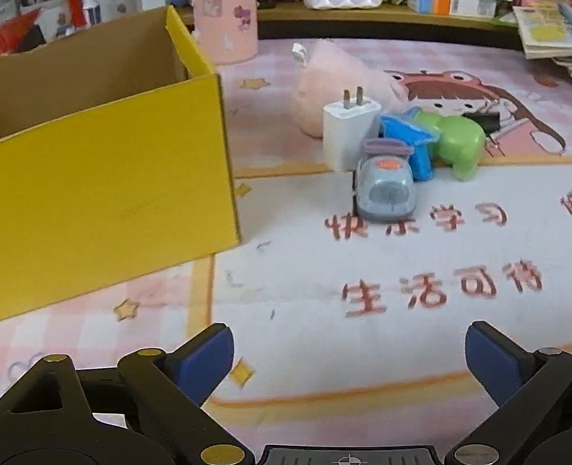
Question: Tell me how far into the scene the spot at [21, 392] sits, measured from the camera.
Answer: I'd say 3.1 inches.

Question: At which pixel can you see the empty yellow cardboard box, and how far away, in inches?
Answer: [59, 195], 8.1 inches

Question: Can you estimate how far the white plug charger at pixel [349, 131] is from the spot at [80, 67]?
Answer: The distance is about 10.1 inches.

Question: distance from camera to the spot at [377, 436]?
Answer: It's about 7.3 inches away.

